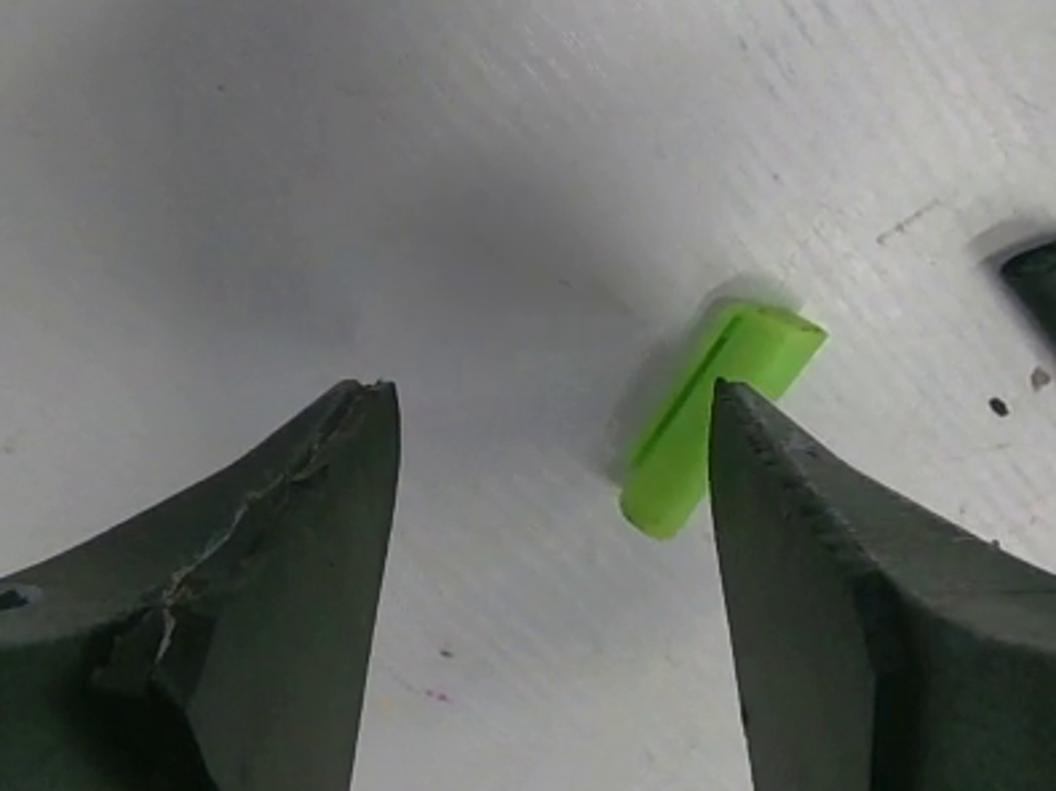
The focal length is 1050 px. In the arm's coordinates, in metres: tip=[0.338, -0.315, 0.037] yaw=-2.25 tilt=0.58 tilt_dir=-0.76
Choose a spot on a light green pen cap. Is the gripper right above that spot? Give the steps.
Light green pen cap: at (757, 346)
Where the gripper would land: (546, 362)
Error right in the picture ≈ 0.032 m
Error up in the picture ≈ 0.005 m
Picture right, in the arm's axes = (cos(yaw), sin(yaw)) = (cos(-2.25), sin(-2.25)) = (-0.628, -0.778)
Picture up, in the arm's axes = (-sin(yaw), cos(yaw)) = (0.778, -0.628)
Move = error right × picture right + error up × picture up = 0.032 × (-0.628, -0.778) + 0.005 × (0.778, -0.628) = (-0.016, -0.028) m
Target = tip + move = (0.338, -0.315) + (-0.016, -0.028) = (0.322, -0.343) m
Distance to move = √((-0.016)² + (-0.028)²) = 0.032 m
Lined up (within 0.02 m)? 0.032 ≥ 0.02, so no
